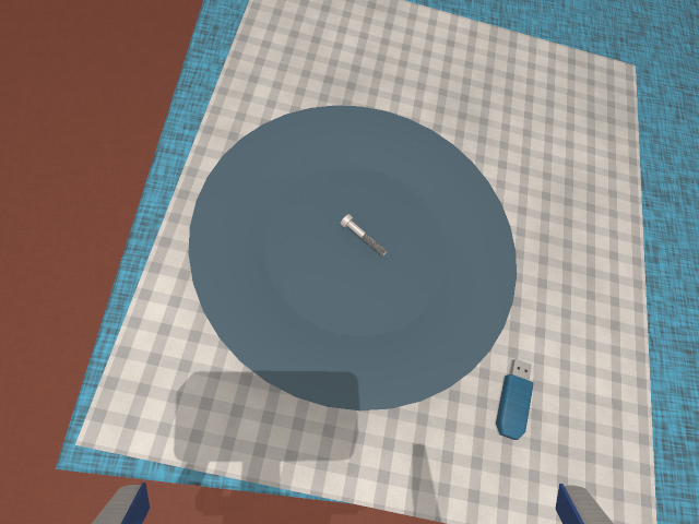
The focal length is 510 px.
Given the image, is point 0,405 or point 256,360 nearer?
point 256,360

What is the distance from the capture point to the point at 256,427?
0.31 m

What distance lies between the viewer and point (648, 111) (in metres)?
0.46

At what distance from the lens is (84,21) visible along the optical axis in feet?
5.01

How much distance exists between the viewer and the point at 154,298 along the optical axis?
32.8 cm

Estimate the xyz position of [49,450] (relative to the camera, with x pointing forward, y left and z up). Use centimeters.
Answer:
(109.1, 64.4, -40.4)

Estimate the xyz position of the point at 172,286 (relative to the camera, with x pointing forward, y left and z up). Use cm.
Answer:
(33.2, 11.6, -1.6)

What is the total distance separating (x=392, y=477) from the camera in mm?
309

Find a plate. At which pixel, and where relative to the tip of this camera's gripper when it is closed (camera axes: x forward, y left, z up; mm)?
[335,284], offset (224, 10, 41)

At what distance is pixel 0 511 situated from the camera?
3.400 feet

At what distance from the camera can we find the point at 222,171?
0.35m

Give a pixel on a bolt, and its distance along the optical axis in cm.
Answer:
(362,234), 35.6 cm

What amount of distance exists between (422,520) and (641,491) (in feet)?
3.06

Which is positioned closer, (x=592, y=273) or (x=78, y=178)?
(x=592, y=273)

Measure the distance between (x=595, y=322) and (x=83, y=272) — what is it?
1.21 meters

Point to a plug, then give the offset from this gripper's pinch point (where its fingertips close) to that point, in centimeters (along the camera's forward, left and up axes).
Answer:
[514, 401], offset (20.7, -10.7, -3.4)

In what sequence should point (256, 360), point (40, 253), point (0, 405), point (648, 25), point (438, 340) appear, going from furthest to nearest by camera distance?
point (40, 253)
point (0, 405)
point (648, 25)
point (438, 340)
point (256, 360)

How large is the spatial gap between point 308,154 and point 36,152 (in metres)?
1.27

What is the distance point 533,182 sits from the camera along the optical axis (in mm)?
410

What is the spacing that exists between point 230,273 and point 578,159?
0.987 ft
